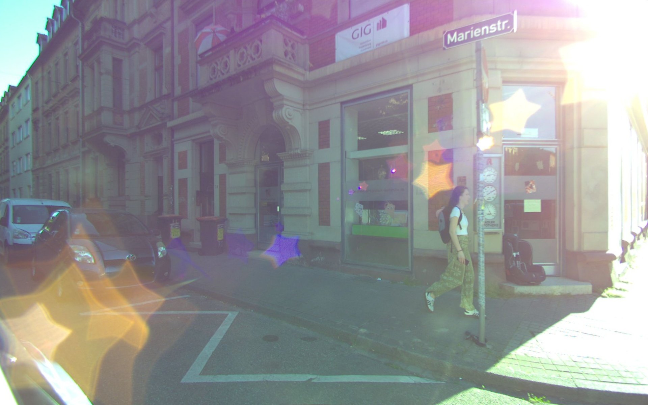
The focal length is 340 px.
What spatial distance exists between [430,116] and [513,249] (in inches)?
98.1

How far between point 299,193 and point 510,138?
4.29 meters

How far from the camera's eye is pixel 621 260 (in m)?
5.33

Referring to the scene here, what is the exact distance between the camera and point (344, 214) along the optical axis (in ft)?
23.0

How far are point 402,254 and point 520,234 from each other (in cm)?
194

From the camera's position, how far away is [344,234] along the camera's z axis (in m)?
6.96

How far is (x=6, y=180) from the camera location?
119 feet

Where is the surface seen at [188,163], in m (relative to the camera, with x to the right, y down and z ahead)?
(-4.32, -1.22, 11.17)

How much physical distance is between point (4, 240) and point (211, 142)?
580 centimetres

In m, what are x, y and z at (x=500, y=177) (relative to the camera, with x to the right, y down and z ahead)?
(2.84, -0.36, 5.28)

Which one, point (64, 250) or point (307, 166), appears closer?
point (64, 250)

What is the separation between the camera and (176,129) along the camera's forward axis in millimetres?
11656

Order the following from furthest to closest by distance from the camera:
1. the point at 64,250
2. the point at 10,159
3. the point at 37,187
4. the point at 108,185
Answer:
the point at 10,159 > the point at 37,187 > the point at 108,185 > the point at 64,250

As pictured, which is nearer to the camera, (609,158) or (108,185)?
(609,158)

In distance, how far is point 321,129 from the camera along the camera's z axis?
7.44 meters

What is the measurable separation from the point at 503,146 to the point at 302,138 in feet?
13.2

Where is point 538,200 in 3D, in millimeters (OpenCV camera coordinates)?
(3729, -16, 5732)

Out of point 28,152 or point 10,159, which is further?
point 10,159

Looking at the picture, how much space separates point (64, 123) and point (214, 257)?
19.4m

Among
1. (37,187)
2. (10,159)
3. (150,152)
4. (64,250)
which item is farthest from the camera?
(10,159)

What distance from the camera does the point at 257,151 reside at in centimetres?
948

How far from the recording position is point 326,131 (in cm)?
736

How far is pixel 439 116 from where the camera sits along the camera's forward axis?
5719 mm
